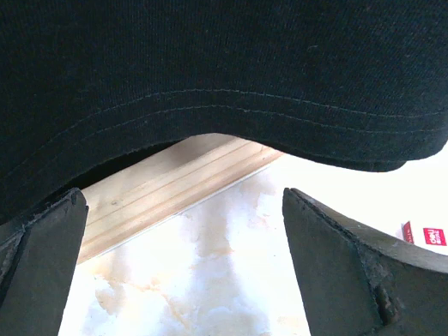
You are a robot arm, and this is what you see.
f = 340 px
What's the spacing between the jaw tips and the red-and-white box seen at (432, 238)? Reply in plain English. I estimate 15.0 cm.
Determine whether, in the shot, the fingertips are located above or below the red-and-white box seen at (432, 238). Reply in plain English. In the shot, the fingertips are above the red-and-white box seen at (432, 238).
